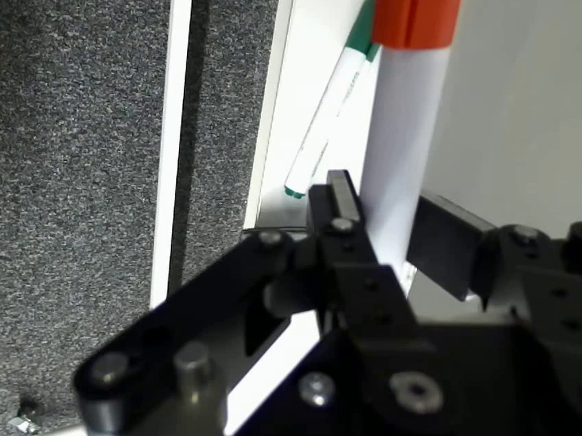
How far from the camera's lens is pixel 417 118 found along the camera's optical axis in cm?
13.7

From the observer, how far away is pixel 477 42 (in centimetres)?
47.3

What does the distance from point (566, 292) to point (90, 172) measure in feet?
3.079

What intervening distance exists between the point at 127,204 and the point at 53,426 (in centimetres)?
59.6

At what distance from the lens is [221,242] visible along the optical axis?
1149mm

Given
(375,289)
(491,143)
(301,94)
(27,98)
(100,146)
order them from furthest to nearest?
(100,146) > (27,98) > (491,143) > (301,94) > (375,289)

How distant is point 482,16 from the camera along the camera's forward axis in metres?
0.461

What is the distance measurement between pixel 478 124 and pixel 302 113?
10.83 inches

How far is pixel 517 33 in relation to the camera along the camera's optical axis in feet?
1.565

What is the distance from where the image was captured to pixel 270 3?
3.150ft

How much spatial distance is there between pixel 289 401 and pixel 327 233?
2.19 inches

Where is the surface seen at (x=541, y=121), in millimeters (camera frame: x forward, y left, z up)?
(528, -274, 106)

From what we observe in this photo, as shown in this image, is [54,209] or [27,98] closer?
[27,98]

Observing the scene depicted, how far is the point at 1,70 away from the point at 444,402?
90.7 cm

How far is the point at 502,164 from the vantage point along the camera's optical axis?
1.797 feet

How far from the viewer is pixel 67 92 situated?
0.831 meters

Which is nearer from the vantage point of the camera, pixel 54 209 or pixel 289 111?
pixel 289 111

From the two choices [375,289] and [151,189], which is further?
[151,189]

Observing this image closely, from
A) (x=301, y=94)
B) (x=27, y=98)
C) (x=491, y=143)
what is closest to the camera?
(x=301, y=94)

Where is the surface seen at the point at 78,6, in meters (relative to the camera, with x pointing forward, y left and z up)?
(0.785, 0.366, 0.365)

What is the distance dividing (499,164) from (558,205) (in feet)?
0.329

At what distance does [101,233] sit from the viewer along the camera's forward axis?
0.977 m

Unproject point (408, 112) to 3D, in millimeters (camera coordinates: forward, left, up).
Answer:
(136, -33, 30)
